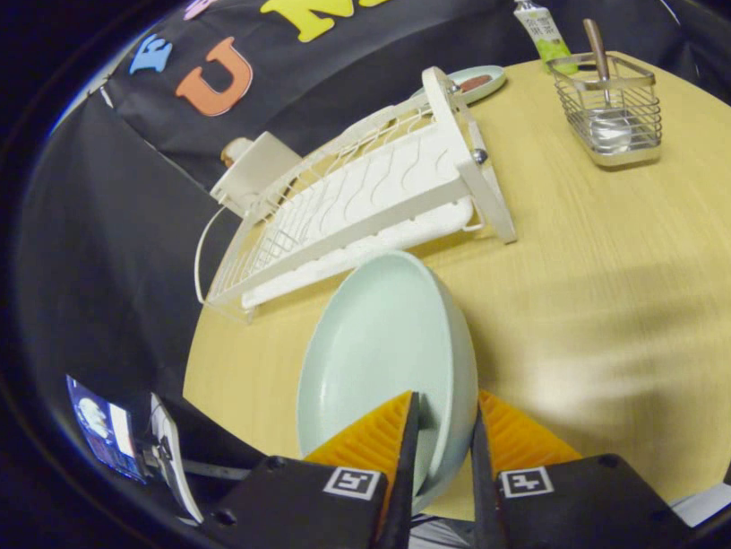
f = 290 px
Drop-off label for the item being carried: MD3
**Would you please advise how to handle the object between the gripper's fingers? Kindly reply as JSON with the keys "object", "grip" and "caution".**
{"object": "pale green dish", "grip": "hold the rim firmly between both fingers", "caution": "move slowly and avoid knocking it against other things"}

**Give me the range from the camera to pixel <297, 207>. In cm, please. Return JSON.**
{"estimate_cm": 50.9}

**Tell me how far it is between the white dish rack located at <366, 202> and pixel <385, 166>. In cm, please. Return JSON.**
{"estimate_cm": 8.9}

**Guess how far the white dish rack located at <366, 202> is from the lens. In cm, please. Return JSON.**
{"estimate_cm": 35.8}

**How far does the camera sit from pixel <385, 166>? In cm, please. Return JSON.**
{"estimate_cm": 39.7}

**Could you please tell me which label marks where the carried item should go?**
MD3

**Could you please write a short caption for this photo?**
Robot gripper holding a pale green dish

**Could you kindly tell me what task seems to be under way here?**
Placing a dish in the drying rack

